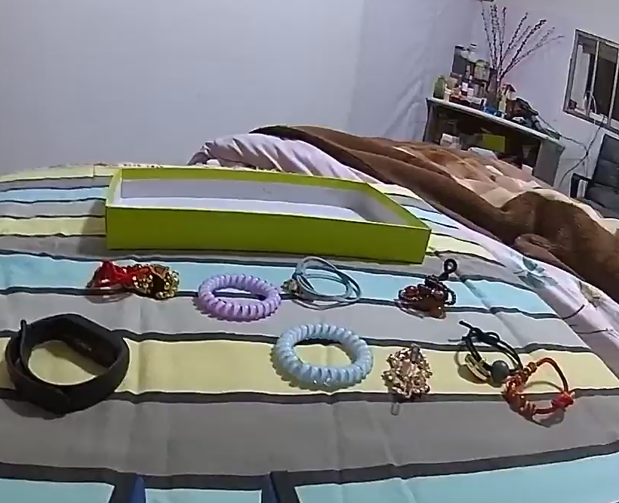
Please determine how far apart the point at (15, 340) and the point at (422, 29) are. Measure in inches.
About 102.8 in

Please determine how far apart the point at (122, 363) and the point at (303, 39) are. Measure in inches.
About 72.8 in

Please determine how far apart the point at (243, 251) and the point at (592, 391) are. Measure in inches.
About 11.5 in

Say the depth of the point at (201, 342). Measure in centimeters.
About 24.6 cm

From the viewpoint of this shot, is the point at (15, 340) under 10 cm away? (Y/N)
N

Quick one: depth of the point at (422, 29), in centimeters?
About 231.7 cm

